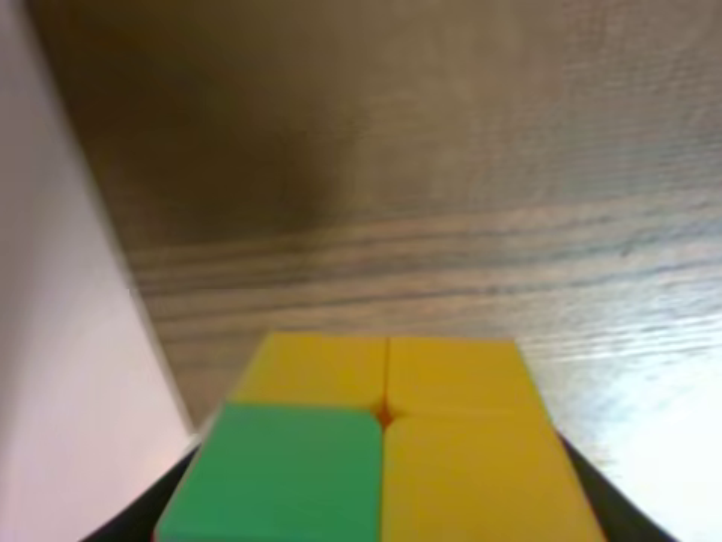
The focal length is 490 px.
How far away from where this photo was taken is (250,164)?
0.535ft

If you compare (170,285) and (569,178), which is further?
(170,285)

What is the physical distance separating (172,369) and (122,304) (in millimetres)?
31

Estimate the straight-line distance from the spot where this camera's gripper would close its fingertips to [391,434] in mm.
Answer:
27

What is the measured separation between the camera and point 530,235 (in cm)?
15.9

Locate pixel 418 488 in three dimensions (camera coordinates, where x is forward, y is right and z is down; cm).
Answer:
(6.3, 0.7, 2.8)

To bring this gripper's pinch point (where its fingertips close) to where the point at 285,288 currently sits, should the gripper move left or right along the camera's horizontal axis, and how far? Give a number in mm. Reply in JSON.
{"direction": "left", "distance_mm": 28}

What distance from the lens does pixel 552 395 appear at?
17.4 centimetres

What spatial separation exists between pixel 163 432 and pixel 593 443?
0.531ft

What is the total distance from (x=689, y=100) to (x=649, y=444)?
119 millimetres

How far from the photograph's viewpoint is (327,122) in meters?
0.156

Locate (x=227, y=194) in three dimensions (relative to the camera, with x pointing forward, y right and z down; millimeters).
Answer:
(167, -45, -26)

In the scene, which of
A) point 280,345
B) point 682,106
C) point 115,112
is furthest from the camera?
point 115,112

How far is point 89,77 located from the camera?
0.161 m

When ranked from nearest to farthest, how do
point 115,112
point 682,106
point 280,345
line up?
point 280,345 < point 682,106 < point 115,112

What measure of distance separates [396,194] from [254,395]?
9.7 cm

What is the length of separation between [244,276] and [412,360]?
0.102 m

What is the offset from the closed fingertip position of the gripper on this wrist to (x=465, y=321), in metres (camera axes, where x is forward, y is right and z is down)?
(0.075, 0.036, -0.017)

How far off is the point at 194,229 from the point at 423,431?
0.127 meters

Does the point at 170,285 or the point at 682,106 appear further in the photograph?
the point at 170,285

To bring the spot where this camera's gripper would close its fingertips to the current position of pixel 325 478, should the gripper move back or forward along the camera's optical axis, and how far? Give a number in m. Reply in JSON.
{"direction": "back", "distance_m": 0.031}

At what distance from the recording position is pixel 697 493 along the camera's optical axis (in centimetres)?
18.0

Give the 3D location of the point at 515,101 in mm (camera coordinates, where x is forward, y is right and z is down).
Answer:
(148, 47, -52)

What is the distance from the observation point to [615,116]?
0.477ft

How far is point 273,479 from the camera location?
6.3 cm

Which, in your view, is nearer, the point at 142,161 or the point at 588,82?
the point at 588,82

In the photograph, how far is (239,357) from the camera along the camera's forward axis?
18.5 cm
